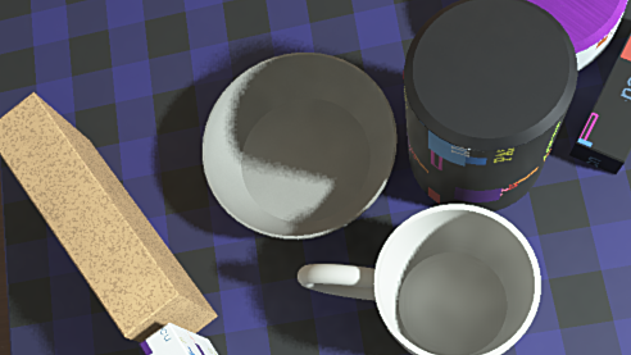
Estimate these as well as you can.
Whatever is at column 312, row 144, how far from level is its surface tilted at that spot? Approx. 0 degrees
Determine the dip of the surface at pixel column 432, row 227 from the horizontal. Approx. 87 degrees
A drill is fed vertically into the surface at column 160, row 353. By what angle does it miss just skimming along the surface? Approx. 90 degrees
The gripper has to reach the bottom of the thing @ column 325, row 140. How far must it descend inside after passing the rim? Approx. 3 cm
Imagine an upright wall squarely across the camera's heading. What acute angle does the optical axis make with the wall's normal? Approx. 70 degrees
